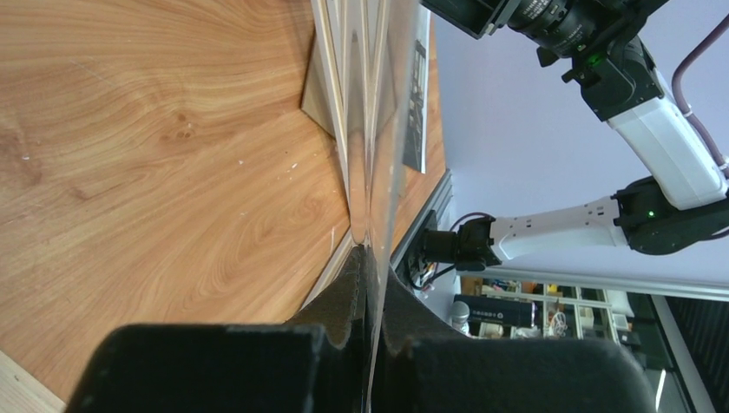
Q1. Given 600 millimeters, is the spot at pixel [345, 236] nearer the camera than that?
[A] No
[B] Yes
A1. B

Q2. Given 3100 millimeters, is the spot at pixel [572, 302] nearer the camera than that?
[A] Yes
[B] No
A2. B

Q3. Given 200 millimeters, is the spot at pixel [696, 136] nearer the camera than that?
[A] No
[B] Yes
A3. A

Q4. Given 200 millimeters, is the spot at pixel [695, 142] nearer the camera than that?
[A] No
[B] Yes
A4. A

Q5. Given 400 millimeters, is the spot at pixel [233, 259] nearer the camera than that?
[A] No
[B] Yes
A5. B

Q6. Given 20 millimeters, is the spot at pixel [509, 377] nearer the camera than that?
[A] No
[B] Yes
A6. A

